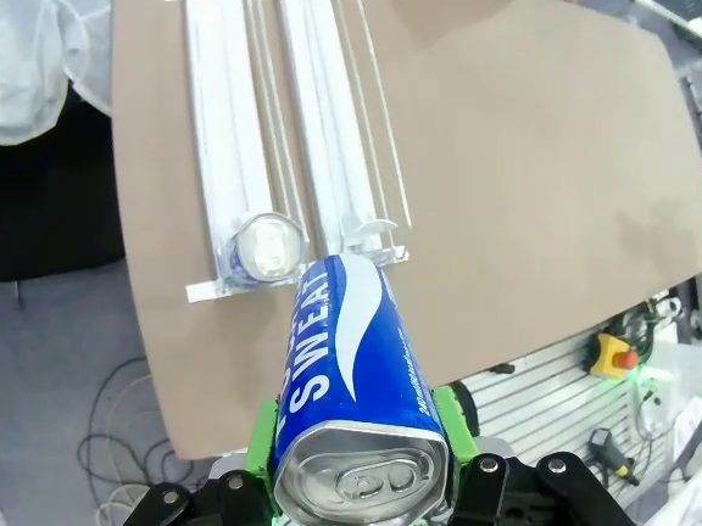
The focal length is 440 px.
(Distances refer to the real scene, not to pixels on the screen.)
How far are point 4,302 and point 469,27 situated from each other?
1.412 m

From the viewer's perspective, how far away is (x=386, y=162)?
20.26 inches

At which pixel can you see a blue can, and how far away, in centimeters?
(347,348), 13.3 centimeters

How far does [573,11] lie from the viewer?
27.40 inches

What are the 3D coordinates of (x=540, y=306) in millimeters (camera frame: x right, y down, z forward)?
(267, 58, 580)

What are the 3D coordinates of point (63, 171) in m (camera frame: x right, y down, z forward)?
(-0.623, -0.212, 0.809)

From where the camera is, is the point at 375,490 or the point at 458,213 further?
the point at 458,213

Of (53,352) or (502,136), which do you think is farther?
(53,352)

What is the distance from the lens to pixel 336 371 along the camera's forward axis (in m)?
0.122

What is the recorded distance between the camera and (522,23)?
631 millimetres

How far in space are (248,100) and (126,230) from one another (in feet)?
0.630

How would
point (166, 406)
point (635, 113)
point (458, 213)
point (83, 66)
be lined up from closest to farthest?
point (166, 406) < point (458, 213) < point (83, 66) < point (635, 113)

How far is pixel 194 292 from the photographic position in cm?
42.4

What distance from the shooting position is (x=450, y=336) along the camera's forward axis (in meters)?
0.523

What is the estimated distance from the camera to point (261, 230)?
1.039ft

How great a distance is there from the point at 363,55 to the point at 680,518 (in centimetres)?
123.4

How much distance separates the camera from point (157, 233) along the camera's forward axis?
16.45 inches

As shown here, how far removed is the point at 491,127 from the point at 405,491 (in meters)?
0.563
